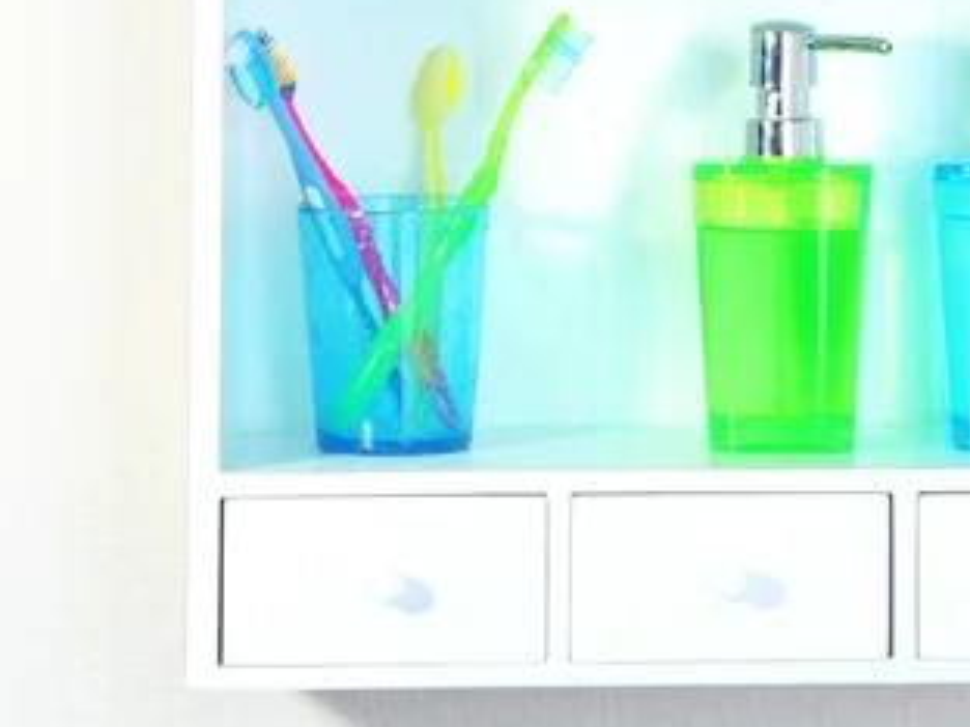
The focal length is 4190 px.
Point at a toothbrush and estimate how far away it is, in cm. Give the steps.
Pixel: (461, 225)
Edge pixels: (340, 427), (573, 23)
Size in pixels = sqrt((573 - 340)^2 + (427 - 23)^2) = 466 px
Real size: about 19.0 cm
Depth = focal length * real size / size in pixels = 4190 * 19.0 / 466 = 170.8 cm
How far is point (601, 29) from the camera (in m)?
1.734
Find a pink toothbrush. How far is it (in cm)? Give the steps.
Pixel: (362, 234)
Edge pixels: (259, 32), (455, 427)
Size in pixels = sqrt((455 - 259)^2 + (427 - 32)^2) = 441 px
Real size: about 17.5 cm
Depth = focal length * real size / size in pixels = 4190 * 17.5 / 441 = 166.3 cm
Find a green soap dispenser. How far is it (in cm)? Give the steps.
Pixel: (785, 262)
Edge pixels: (778, 452), (791, 23)
Size in pixels = sqrt((791 - 778)^2 + (452 - 23)^2) = 429 px
Real size: about 17.1 cm
Depth = focal length * real size / size in pixels = 4190 * 17.1 / 429 = 167.0 cm
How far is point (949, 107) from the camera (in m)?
1.741
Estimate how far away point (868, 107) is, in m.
1.741
